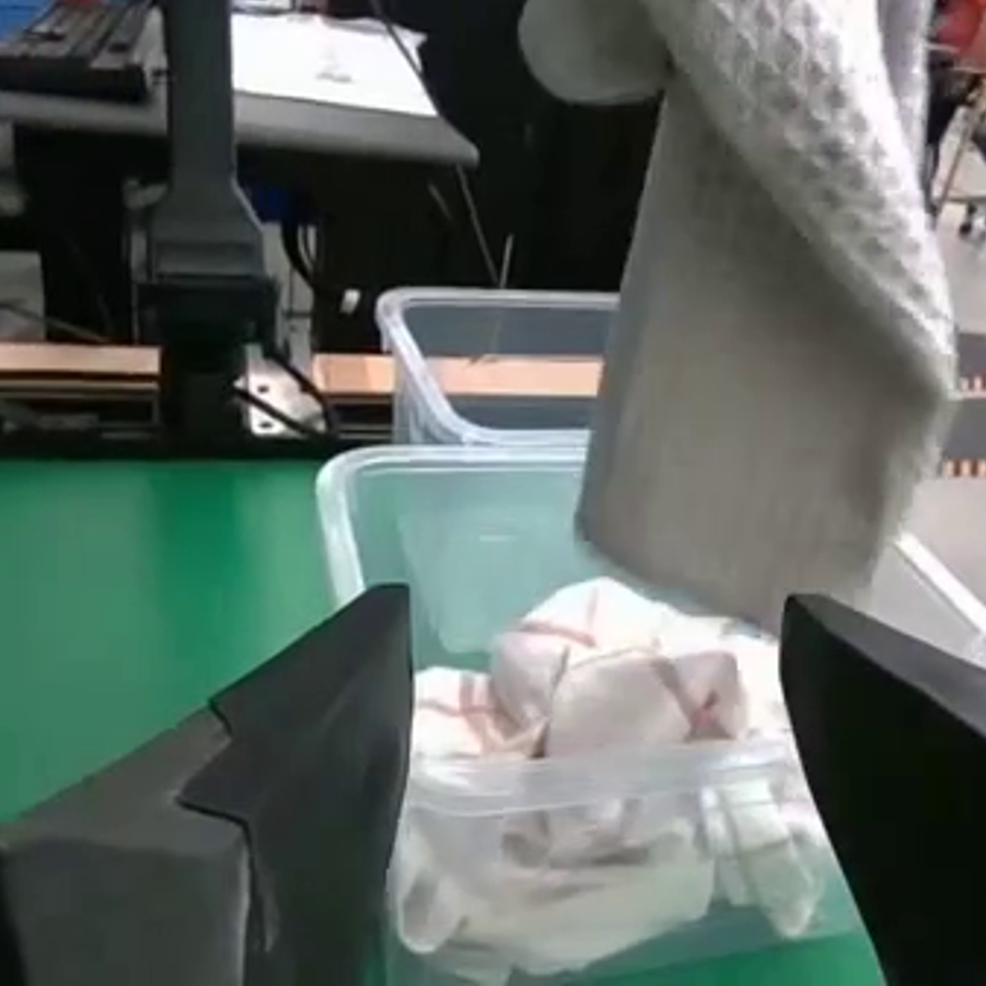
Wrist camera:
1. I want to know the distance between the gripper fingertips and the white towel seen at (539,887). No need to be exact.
0.26m.
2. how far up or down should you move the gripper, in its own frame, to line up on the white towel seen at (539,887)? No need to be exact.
0.20m down.
